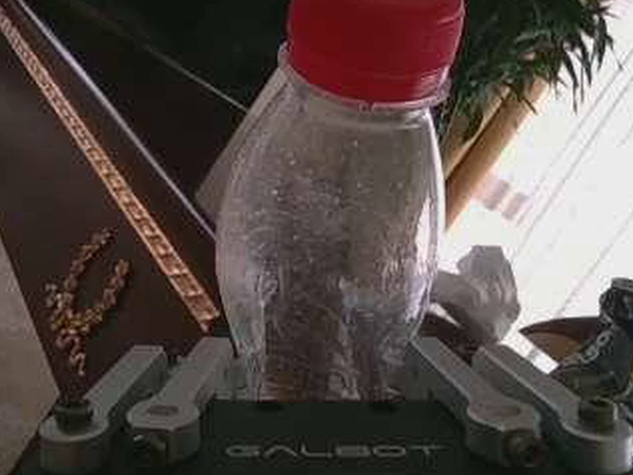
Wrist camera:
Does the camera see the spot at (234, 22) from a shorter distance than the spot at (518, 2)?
No

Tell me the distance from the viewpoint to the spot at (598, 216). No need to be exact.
278 centimeters

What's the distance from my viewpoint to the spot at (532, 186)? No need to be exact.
302 centimeters

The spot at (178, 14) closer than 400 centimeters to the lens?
Yes

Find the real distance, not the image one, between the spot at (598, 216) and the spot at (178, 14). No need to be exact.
164 centimeters

